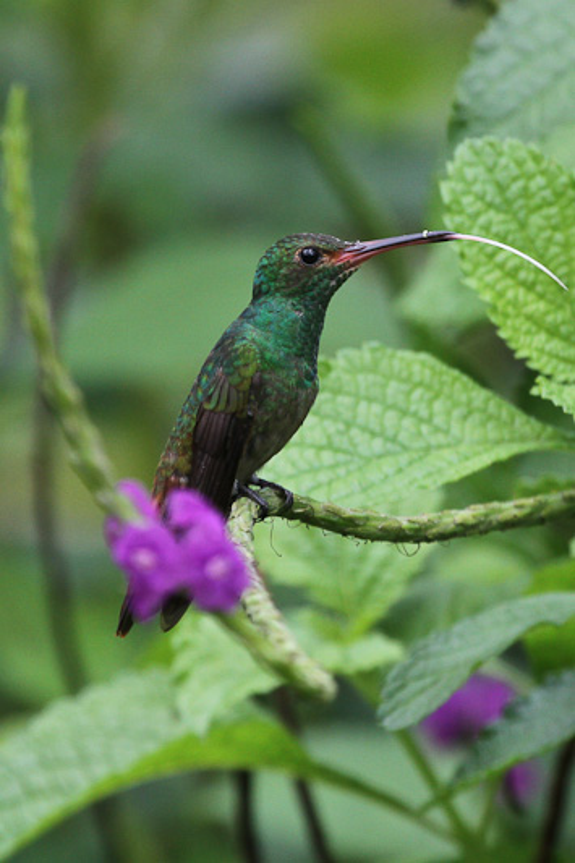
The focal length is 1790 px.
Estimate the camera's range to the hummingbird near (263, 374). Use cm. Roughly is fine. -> 33 centimeters
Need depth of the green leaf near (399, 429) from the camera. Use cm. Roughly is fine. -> 38 centimeters
